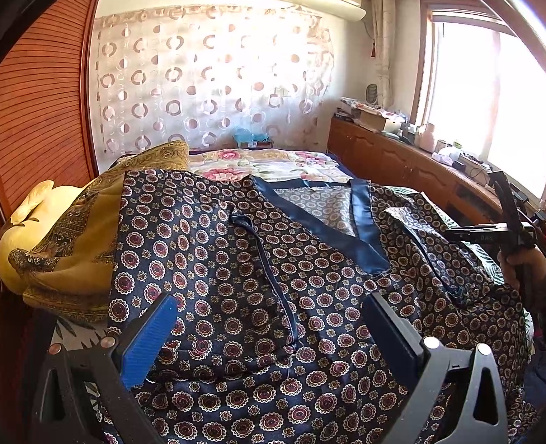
low wooden cabinet visible: yes
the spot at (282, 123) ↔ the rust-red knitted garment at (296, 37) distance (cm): no rust-red knitted garment in view
navy patterned garment position in the image: (238, 280)
3D dist the spot at (263, 330) to the spot at (317, 256) (cm): 10.7
